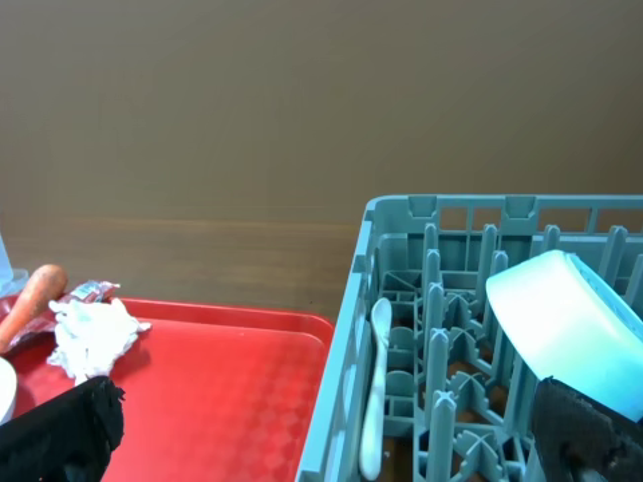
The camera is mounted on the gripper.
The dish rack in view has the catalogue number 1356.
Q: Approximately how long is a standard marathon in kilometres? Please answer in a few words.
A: About 42.2 kilometres
Q: What distance separates pixel [0, 272] from the camera (m)?
A: 0.533
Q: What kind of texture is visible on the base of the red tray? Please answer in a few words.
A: A raised, checkered texture
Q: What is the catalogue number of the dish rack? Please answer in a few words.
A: Catalogue number 1356
Q: What's the depth to the white spoon located at [378, 388] (m)?
A: 0.305
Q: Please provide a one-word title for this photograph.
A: Tidying
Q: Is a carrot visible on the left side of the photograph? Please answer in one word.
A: Yes
